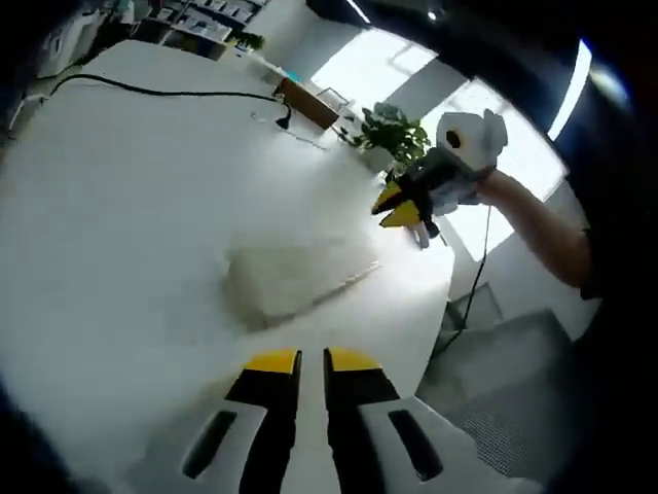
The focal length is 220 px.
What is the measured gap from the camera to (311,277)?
197 millimetres

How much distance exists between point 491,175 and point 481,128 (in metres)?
0.07

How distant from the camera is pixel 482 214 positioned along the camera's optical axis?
6.556 ft

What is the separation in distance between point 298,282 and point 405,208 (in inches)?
5.79

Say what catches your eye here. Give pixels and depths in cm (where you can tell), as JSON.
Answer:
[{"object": "potted plant", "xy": [391, 132], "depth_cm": 87.8}, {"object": "blurred pale case", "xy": [293, 270], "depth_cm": 18.7}, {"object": "white table", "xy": [123, 206]}]

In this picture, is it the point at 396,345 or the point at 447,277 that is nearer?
the point at 396,345

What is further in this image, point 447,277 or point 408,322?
point 447,277

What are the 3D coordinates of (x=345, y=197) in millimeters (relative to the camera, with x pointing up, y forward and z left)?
(115, 470, -56)

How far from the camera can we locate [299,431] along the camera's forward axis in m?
0.12

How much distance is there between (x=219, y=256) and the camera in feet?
0.56

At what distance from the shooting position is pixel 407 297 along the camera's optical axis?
37.8cm

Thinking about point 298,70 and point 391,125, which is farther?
point 298,70

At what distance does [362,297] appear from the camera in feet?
0.91

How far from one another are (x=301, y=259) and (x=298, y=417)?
0.454 feet

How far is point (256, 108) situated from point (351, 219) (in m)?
0.39

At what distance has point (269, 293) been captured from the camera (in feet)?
0.51

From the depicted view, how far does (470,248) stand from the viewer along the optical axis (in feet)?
7.01

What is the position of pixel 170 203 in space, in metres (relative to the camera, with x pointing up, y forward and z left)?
(0.041, 0.159, 0.136)
